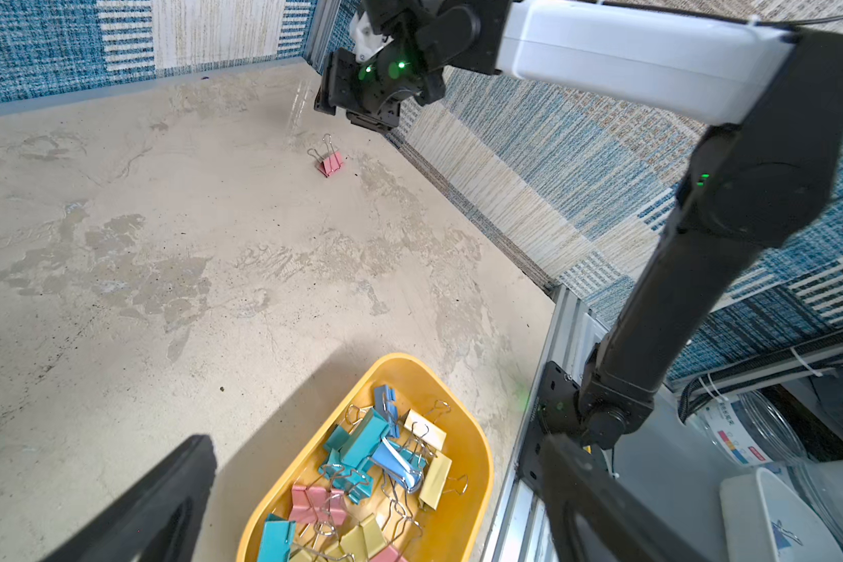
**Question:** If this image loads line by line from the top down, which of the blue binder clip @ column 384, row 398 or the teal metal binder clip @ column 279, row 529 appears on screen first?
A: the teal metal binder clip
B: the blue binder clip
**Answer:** B: the blue binder clip

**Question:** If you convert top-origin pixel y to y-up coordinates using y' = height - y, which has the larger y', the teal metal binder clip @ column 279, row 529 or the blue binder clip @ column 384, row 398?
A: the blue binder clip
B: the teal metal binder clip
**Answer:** A: the blue binder clip

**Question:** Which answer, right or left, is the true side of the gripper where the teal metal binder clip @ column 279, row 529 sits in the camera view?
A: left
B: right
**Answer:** A: left

